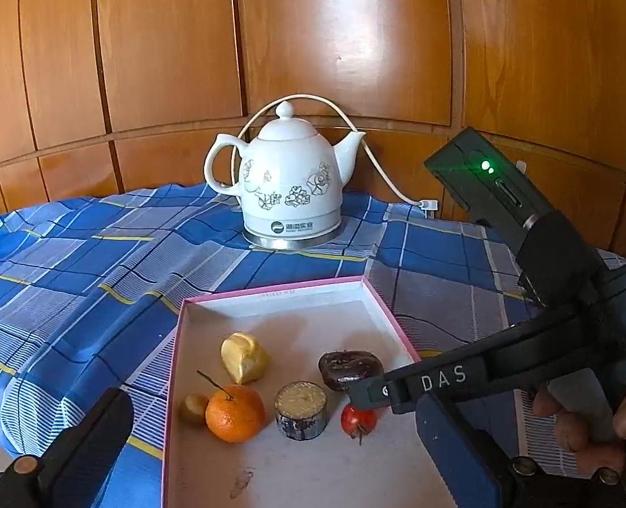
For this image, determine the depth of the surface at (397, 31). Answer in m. 0.488
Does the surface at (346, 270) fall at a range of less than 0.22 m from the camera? No.
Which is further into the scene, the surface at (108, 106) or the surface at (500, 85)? surface at (108, 106)
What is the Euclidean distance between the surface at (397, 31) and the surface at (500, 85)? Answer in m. 0.191
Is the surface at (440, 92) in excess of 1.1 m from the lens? No.
